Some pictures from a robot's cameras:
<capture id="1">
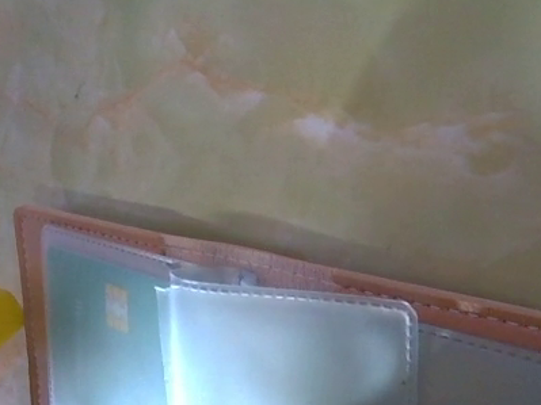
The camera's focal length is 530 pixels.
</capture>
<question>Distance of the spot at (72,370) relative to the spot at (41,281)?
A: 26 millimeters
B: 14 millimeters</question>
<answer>A</answer>
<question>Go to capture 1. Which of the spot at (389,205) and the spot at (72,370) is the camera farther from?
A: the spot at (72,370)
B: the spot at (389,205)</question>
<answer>A</answer>
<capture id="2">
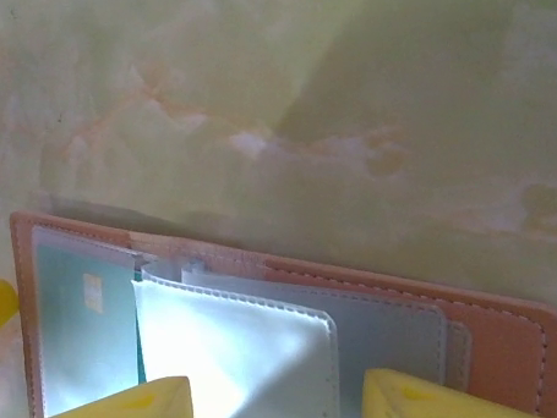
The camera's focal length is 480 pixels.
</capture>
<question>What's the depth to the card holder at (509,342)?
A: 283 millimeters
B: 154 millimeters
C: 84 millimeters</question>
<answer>C</answer>
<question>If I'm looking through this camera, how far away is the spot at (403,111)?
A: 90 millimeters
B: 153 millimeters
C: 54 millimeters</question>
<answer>A</answer>
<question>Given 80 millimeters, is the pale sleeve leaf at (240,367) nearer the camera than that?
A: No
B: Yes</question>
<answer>A</answer>
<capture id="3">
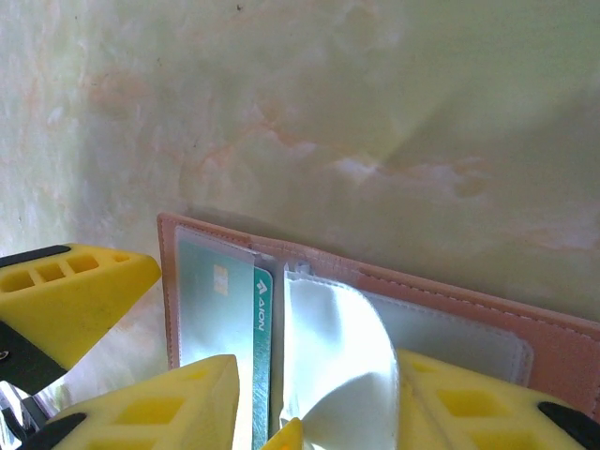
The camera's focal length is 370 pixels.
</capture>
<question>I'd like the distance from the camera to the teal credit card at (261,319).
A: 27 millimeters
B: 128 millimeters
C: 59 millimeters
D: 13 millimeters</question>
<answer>B</answer>
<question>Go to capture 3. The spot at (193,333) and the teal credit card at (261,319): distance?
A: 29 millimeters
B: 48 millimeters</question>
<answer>B</answer>
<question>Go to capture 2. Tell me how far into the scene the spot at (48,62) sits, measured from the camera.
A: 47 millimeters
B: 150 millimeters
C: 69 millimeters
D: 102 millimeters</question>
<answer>B</answer>
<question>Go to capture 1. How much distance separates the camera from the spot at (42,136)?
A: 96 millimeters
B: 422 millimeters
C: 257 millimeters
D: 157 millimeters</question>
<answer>D</answer>
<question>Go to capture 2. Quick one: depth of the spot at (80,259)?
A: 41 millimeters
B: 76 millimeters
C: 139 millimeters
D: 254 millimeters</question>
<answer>C</answer>
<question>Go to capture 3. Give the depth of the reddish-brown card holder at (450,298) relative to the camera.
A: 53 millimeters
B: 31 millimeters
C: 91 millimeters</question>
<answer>C</answer>
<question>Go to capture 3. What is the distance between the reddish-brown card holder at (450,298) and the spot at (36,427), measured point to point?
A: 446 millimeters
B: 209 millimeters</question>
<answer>A</answer>
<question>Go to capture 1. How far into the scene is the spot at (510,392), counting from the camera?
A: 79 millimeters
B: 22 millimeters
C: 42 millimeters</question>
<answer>A</answer>
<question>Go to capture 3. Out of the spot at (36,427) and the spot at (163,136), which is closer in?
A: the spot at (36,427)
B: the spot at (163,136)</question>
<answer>B</answer>
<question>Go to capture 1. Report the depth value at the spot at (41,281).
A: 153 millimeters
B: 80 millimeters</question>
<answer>A</answer>
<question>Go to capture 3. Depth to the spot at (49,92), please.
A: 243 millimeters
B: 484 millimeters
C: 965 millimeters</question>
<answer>A</answer>
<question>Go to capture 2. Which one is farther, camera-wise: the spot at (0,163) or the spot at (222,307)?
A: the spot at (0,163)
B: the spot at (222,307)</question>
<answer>A</answer>
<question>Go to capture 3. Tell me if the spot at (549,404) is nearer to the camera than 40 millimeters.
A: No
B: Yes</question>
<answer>A</answer>
